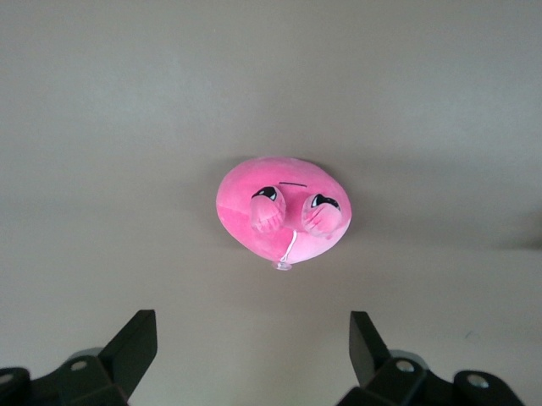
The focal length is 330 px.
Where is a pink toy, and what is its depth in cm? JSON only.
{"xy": [281, 206], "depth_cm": 37.0}
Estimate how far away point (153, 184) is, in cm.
53.8
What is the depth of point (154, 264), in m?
0.57
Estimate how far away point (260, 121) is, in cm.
51.3
